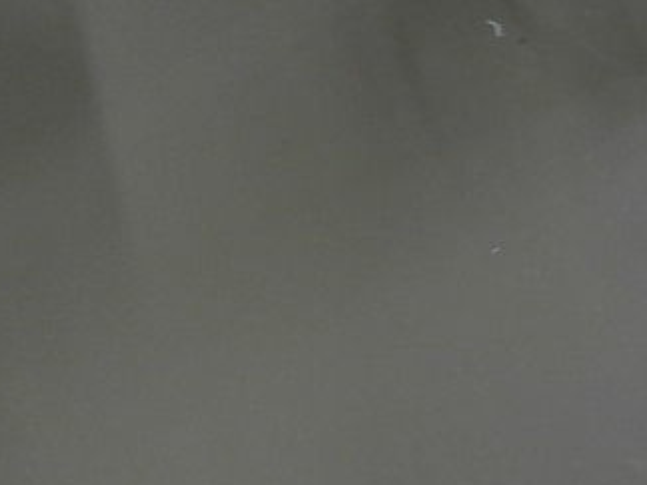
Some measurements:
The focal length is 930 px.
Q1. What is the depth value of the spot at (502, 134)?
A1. 345 millimetres

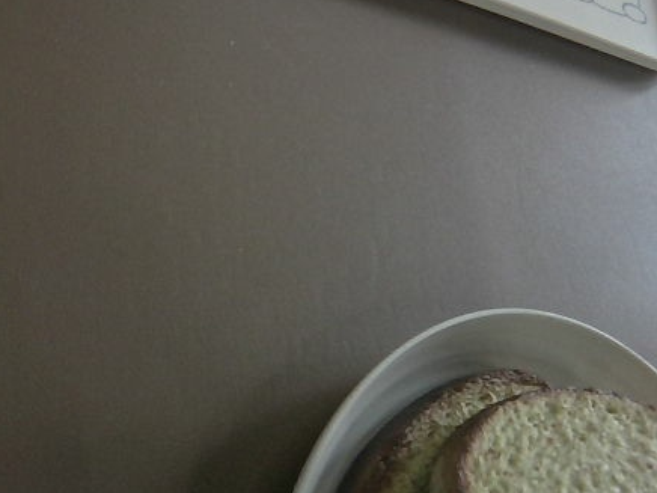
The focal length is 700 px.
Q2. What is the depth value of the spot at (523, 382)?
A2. 242 millimetres

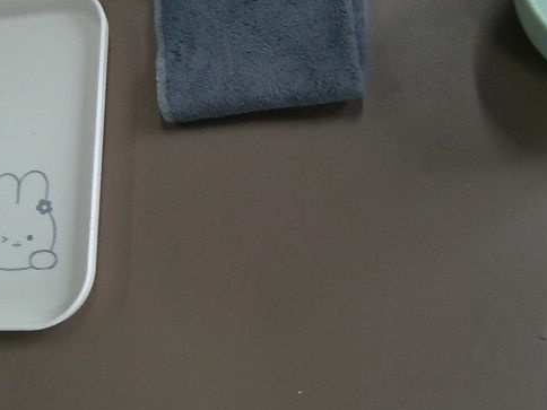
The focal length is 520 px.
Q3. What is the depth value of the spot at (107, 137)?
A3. 330 millimetres

